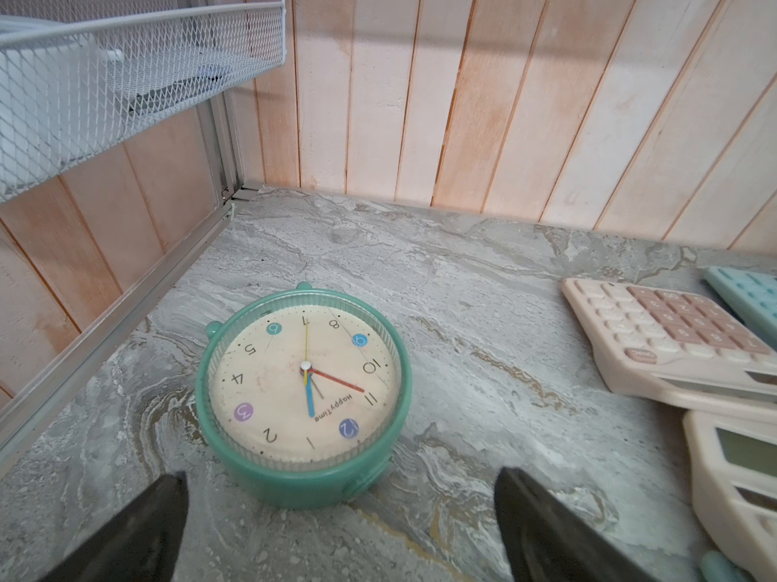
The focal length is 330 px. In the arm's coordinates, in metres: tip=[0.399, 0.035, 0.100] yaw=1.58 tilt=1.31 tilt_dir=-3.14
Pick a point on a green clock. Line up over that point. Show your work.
Green clock: at (304, 394)
Where the gripper would land: (337, 561)
Gap right in the picture ≈ -0.017 m
Gap up in the picture ≈ 0.059 m
Picture right, in the arm's axes = (cos(yaw), sin(yaw)) = (cos(1.58), sin(1.58)) = (-0.009, 1.000)
Picture up, in the arm's axes = (-sin(yaw), cos(yaw)) = (-1.000, -0.009)
Move = gap right · picture right + gap up · picture up = -0.017 · (-0.009, 1.000) + 0.059 · (-1.000, -0.009) = (-0.059, -0.018) m
Target = tip + move = (0.399, 0.035) + (-0.059, -0.018) = (0.340, 0.017) m
Distance to move = √((-0.059)² + (-0.018)²) = 0.062 m
Lined up before the move (within 0.02 m)? 0.062 ≥ 0.02, so no
